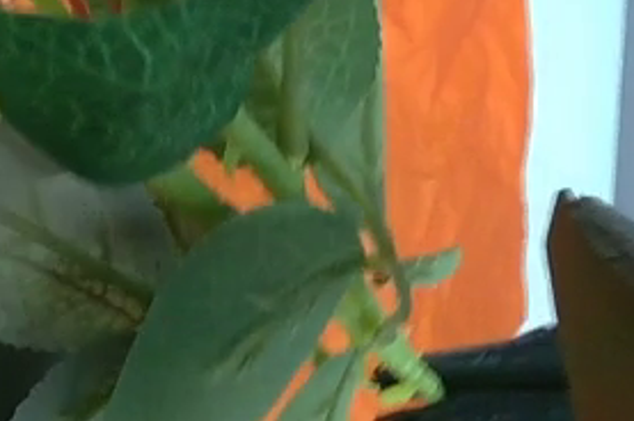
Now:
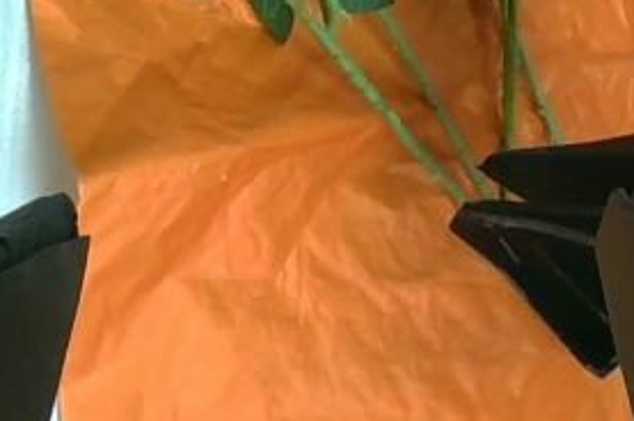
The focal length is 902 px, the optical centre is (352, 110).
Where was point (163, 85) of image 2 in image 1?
out of view
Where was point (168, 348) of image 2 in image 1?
out of view
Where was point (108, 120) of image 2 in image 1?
out of view
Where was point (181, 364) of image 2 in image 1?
out of view
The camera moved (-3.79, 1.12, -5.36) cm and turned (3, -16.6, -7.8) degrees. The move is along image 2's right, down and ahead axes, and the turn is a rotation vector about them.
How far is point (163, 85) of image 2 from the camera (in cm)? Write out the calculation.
In image 1: out of view, so can't triangulate
Depth by eye: about 30.4 cm
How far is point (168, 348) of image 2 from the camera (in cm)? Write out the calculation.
In image 1: out of view, so can't triangulate
Depth by eye: about 32.5 cm
